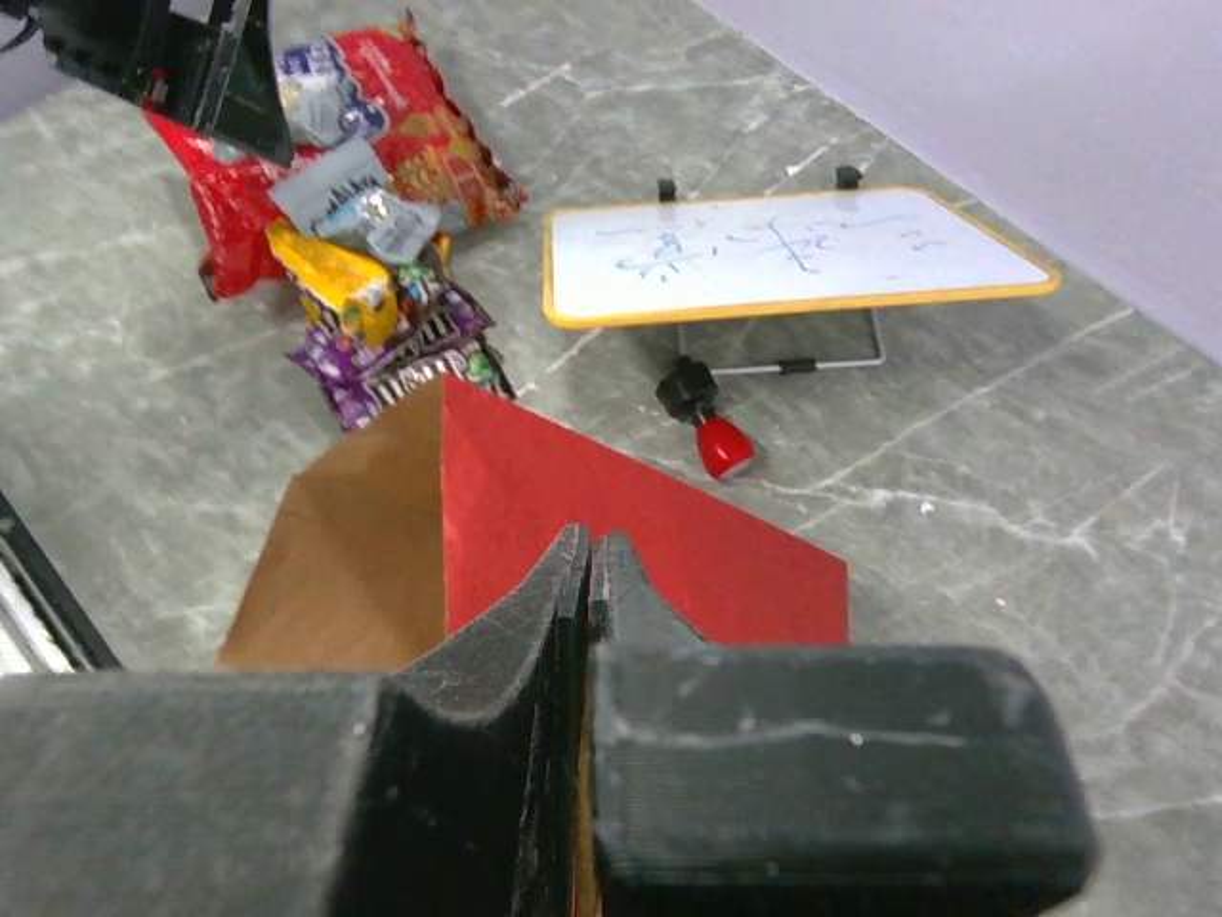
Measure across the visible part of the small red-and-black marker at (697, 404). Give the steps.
Real size ≈ 8.4 cm
Endpoints: (673, 368), (741, 470)
Apparent size = sqrt((741 - 673)^2 + (470 - 368)^2) = 123 px
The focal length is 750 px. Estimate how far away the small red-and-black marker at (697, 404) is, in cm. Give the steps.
Depth = focal length * real size / apparent size = 750 * 8.4 / 123 = 51.2 cm
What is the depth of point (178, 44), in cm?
37.0
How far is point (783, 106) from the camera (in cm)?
66.1
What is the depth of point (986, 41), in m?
0.546
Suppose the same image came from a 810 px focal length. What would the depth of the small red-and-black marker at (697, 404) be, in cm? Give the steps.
Depth = focal length * real size / apparent size = 810 * 8.4 / 123 = 55.3 cm
